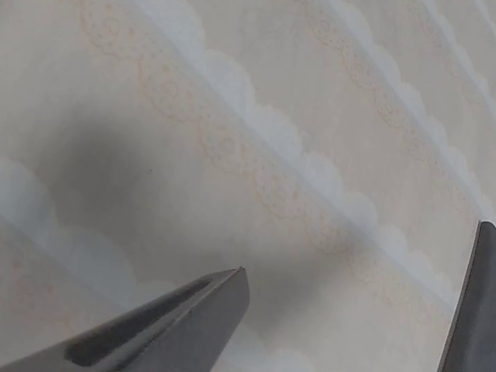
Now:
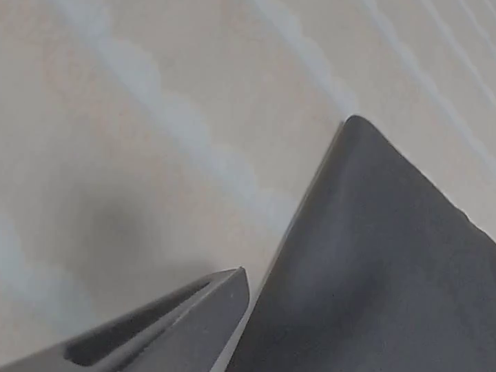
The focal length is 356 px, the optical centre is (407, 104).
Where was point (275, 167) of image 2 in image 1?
[458, 276]
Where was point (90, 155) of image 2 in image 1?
[380, 311]
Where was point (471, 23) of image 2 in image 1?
out of view
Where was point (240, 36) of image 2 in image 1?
[437, 189]
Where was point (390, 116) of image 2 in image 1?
out of view
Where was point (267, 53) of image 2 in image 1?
[451, 195]
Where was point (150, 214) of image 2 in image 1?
[409, 333]
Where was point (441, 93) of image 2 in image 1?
out of view
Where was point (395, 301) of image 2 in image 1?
out of view
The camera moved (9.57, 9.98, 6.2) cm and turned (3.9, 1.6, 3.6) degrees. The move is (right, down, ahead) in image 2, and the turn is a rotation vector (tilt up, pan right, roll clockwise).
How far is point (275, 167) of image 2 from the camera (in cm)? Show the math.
Match in image 1: (458, 276)
Lens distortion: too large to triangulate
Depth ≈ 15.5 cm
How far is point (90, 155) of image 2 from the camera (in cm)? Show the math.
Match in image 1: (380, 311)
Lens distortion: too large to triangulate
Depth ≈ 9.6 cm
